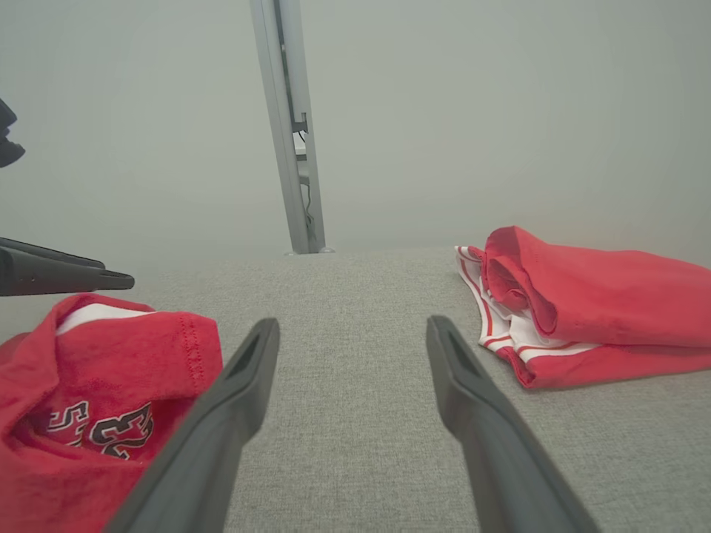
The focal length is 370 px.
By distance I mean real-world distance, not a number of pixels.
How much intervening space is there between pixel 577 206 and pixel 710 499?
0.658 metres

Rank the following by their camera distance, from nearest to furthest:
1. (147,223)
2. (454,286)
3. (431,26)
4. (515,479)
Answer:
(515,479)
(454,286)
(431,26)
(147,223)

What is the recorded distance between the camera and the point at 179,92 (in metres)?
0.647

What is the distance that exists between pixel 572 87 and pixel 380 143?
0.332 m

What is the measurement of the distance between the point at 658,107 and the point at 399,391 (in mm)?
731

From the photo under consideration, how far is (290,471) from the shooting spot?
7.27 inches

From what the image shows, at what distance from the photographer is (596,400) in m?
0.218

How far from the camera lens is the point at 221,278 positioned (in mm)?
395

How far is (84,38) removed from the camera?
60.9cm

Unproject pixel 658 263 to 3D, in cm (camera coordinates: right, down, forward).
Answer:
(26.2, -0.3, 31.6)

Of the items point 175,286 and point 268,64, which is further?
point 268,64

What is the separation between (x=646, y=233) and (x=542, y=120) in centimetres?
33.4

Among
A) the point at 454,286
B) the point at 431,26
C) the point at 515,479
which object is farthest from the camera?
the point at 431,26

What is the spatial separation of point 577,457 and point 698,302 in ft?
0.546

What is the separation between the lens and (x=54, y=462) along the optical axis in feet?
0.428

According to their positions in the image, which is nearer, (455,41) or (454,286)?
(454,286)

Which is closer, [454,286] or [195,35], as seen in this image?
[454,286]

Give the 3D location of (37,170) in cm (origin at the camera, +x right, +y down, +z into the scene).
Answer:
(-62.3, -18.9, 70.3)

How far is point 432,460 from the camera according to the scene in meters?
0.187

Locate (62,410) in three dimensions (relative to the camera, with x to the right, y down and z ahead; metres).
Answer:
(-0.131, 0.064, 0.153)

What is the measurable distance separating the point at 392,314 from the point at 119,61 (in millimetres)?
659

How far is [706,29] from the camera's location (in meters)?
0.585

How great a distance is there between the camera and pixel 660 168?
0.686 meters
